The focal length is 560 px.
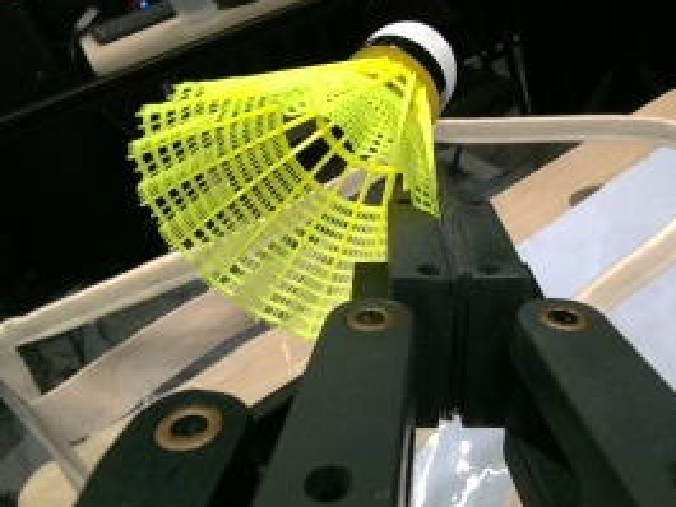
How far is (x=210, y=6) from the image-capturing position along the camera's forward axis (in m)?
1.18

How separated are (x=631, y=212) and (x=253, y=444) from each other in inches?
18.57

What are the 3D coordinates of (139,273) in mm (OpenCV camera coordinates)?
(-68, 7, 201)

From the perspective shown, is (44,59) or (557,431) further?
(44,59)

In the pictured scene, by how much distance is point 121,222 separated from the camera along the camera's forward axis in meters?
1.68

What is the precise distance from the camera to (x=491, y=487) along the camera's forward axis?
1.020ft

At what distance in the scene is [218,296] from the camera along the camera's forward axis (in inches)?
10.25

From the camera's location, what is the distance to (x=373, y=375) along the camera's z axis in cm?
6.4

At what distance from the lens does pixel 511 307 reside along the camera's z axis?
0.08 metres

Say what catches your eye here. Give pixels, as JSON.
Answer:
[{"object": "shuttlecock", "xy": [297, 169]}]

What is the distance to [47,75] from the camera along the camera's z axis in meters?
1.37

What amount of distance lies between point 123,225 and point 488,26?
45.45 inches

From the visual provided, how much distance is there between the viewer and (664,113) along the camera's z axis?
58.3 cm

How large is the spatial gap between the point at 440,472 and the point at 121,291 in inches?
8.61

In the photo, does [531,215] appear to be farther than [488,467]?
Yes

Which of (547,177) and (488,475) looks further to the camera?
(547,177)

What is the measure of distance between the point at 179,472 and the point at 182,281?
0.15 metres

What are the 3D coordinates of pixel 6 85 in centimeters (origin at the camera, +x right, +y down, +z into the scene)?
(-76.3, -39.2, 135.3)
